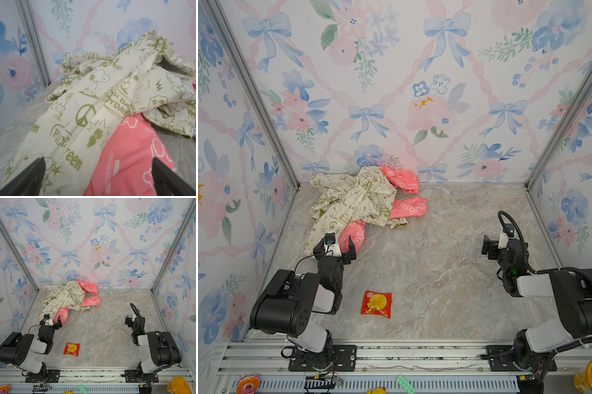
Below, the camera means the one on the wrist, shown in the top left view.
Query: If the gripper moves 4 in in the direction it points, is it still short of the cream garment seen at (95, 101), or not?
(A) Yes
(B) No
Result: B
